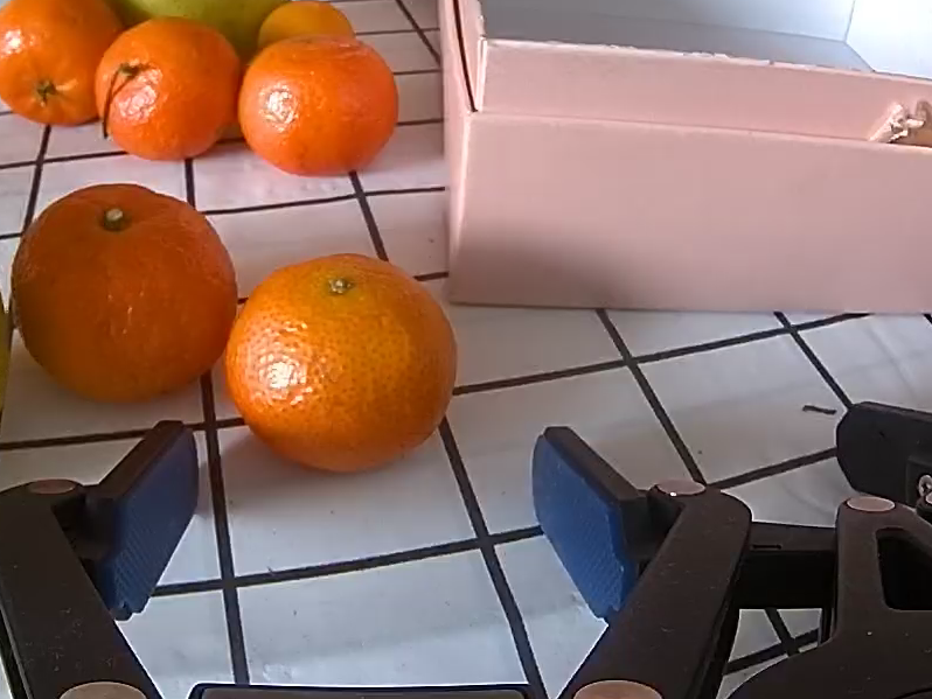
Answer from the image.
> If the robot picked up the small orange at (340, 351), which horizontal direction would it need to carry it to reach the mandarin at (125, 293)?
Left
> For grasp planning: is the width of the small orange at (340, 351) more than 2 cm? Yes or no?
Yes
